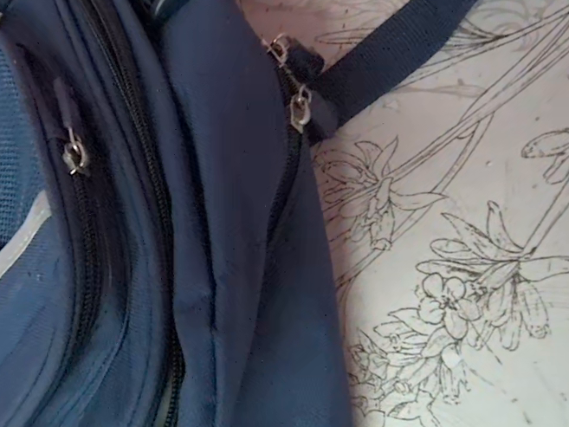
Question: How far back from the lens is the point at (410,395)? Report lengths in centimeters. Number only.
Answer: 24.1

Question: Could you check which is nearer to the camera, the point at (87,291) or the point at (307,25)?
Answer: point at (87,291)

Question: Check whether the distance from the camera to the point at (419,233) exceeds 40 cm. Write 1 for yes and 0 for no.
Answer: 0

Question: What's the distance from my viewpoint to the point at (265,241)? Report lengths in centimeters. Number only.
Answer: 19.9

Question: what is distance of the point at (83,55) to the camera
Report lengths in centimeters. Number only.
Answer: 21.2

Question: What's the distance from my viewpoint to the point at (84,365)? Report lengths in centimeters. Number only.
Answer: 17.9

